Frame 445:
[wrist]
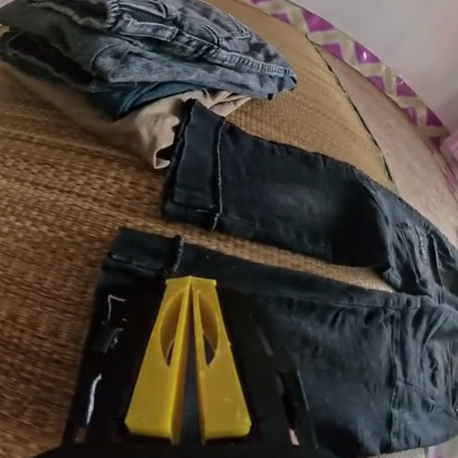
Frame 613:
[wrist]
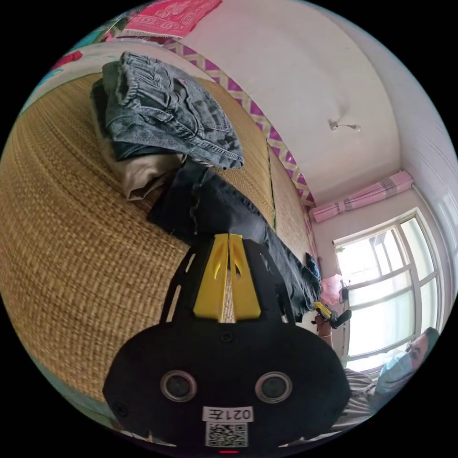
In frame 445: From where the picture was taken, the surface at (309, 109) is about 56.5 centimeters away.
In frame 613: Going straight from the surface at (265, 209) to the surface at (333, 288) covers 149.7 centimeters.
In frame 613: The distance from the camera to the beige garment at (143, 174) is 18.0 centimeters.
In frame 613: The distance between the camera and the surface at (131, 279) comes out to 16.3 centimeters.
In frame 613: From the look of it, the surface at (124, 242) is 16.9 centimeters from the camera.
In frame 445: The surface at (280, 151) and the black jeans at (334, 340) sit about 26.6 centimeters from each other.
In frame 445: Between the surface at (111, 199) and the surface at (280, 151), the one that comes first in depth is the surface at (111, 199).
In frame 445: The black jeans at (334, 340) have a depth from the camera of 24.2 centimeters.
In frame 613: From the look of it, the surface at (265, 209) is 60.6 centimeters from the camera.
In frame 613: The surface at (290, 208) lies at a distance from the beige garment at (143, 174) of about 124.1 centimeters.
